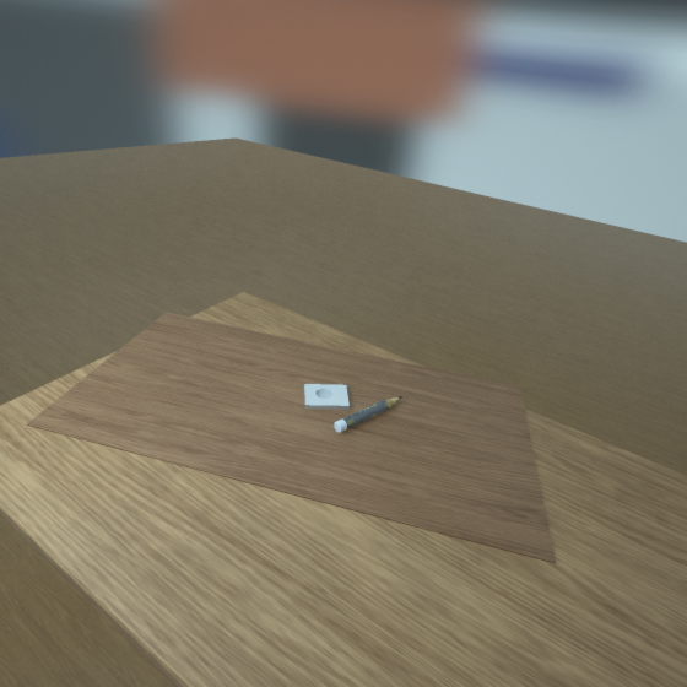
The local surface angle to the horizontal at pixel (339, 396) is 0 degrees.
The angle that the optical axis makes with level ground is 33 degrees.
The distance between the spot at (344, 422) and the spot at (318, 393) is 0.085 meters.
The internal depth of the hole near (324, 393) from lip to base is 0.006 meters.
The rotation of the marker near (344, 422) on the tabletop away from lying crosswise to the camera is 38 degrees.
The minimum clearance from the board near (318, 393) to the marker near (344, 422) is 0.018 meters.
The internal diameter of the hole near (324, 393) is 0.024 meters.
